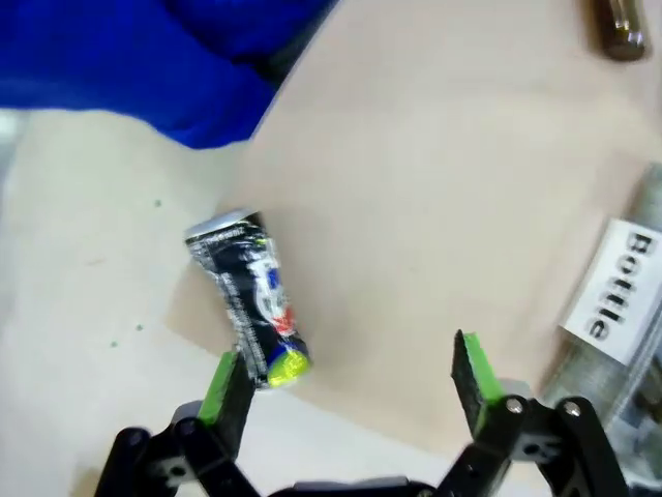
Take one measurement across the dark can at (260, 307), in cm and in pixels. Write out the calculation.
True size ≈ 10.8 cm
Opposite edges: (217, 217), (295, 379)
Size in the image = √((295 − 217)² + (379 − 217)²) = 180 px
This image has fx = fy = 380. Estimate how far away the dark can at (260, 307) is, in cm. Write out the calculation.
Depth = focal length × true size / size in the image = 380 × 10.8 / 180 = 22.8 cm
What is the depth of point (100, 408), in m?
1.174
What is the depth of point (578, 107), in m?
0.257
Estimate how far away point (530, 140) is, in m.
0.259
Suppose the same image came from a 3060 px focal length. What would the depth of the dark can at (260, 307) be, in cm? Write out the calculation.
Depth = focal length × true size / size in the image = 3060 × 10.8 / 180 = 183.6 cm
